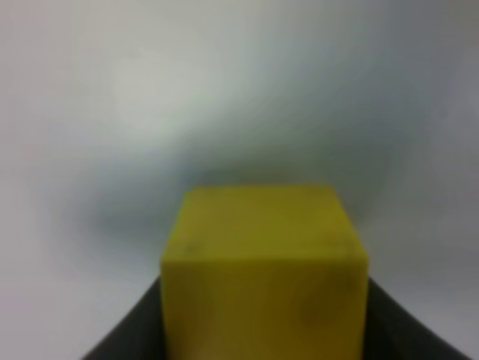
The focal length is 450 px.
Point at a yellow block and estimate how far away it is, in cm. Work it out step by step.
Location: (265, 262)
Edges: (162, 273), (367, 273)
Apparent size = 367 − 162 = 205 px
Real size ≈ 4.4 cm
Depth = focal length × real size / apparent size = 450 × 4.4 / 205 = 9.7 cm
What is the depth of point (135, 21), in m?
0.122
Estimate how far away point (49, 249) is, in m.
0.144
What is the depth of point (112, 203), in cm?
14.0
